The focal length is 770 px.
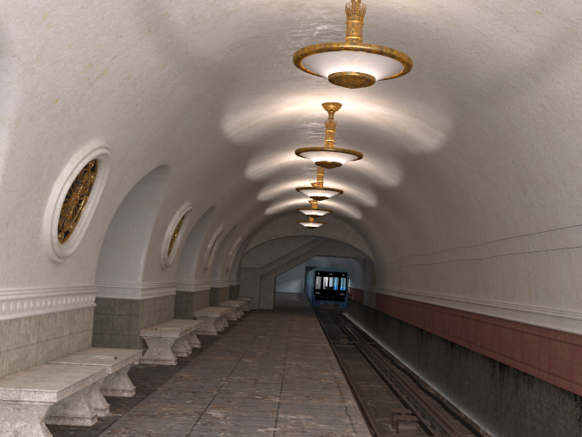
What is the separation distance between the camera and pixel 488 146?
9.74 m

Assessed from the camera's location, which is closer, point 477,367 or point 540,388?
point 540,388

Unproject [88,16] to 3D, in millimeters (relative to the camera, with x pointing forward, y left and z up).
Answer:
(5479, 1404, 1405)

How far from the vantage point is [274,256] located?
103ft

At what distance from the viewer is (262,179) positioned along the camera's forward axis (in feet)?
59.0

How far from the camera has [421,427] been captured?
44.7ft

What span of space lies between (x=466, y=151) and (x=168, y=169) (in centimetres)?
415

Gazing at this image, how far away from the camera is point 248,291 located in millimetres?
31965

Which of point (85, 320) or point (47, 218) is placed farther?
point (85, 320)

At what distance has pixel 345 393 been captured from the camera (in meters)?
9.71

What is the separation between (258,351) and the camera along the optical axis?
14.6 m

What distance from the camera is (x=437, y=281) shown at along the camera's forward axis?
1742 centimetres

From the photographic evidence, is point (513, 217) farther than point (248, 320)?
No

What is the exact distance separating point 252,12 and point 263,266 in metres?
24.5

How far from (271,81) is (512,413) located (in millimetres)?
6047

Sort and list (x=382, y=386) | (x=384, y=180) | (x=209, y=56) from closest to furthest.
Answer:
(x=209, y=56), (x=384, y=180), (x=382, y=386)

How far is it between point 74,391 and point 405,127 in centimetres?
692

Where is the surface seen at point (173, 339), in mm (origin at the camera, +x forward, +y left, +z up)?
(11880, 1793, -1847)

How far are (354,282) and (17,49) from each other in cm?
3844

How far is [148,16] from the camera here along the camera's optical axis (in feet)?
20.2

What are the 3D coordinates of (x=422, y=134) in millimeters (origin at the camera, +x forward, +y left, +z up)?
(11466, -1972, 1263)

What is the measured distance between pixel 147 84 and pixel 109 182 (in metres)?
1.50

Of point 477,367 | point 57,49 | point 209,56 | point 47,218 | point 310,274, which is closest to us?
point 57,49
